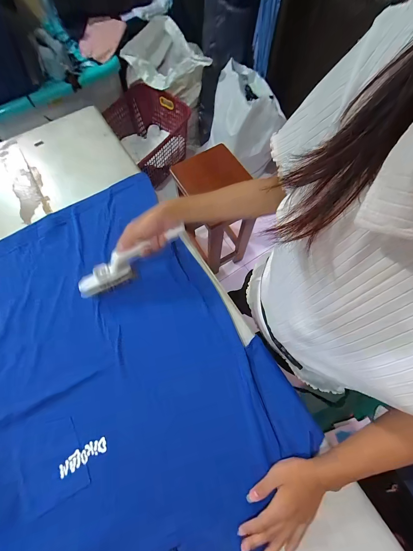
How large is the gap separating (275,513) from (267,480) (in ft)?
0.111

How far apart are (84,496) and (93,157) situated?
2.228 ft

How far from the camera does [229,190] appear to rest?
396 millimetres

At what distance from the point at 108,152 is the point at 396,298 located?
25.16 inches

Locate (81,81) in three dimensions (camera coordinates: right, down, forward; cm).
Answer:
(-66.1, -102.7, 122.0)

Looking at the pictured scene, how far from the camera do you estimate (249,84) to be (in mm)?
1256

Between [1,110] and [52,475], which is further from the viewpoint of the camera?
[1,110]

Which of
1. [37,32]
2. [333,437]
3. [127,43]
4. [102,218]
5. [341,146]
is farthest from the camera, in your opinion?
[127,43]

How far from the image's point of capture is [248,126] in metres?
1.123

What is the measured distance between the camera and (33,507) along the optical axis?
1.110 feet

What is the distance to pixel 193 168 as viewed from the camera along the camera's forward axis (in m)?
0.840

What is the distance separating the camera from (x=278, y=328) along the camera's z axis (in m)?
0.324

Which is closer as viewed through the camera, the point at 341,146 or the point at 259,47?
the point at 341,146

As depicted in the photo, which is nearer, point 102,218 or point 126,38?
point 102,218

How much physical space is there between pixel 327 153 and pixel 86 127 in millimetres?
612

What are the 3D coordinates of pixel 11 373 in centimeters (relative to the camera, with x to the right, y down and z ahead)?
(-33.4, 16.9, 39.7)

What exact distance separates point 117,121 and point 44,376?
1511 mm

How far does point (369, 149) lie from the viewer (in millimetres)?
167

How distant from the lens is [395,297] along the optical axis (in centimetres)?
17.2

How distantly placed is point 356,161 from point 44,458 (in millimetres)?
556

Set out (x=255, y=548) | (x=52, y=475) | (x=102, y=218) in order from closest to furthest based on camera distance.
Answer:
(x=255, y=548)
(x=52, y=475)
(x=102, y=218)

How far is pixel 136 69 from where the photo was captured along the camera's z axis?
1.307 metres

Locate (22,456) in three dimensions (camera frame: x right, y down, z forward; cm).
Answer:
(-28.7, 28.3, 36.1)
